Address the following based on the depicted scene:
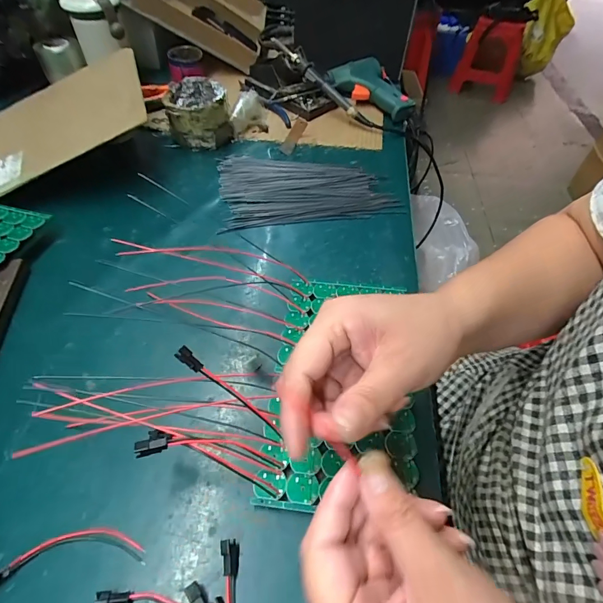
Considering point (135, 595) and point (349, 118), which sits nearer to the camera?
point (135, 595)

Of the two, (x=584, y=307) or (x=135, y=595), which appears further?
(x=584, y=307)

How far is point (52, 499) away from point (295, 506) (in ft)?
0.542

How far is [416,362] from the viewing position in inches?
7.72

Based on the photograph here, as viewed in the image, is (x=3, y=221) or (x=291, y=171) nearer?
(x=3, y=221)

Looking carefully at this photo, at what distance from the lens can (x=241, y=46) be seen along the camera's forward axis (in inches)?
26.77

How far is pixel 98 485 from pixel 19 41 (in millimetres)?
725

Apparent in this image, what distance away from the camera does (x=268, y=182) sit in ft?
1.589

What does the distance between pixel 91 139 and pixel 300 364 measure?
1.355 ft

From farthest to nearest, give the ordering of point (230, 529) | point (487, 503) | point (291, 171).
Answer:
point (291, 171), point (487, 503), point (230, 529)

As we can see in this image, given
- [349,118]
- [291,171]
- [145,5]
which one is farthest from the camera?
[145,5]

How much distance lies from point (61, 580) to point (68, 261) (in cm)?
29.4

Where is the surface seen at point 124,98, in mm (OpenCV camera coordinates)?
(-216, -248, 469)

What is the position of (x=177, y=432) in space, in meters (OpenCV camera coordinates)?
(-0.079, 0.084, 0.245)

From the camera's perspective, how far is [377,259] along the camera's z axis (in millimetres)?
403

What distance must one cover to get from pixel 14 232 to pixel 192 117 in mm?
257

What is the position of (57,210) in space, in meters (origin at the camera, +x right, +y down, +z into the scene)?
(-0.293, -0.109, 0.460)

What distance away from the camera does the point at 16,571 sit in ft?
0.770

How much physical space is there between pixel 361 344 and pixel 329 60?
726 millimetres

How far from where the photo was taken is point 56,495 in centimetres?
26.2

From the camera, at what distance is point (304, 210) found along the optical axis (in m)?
0.453

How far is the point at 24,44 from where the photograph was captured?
0.621 meters

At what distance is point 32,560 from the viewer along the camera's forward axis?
0.238m
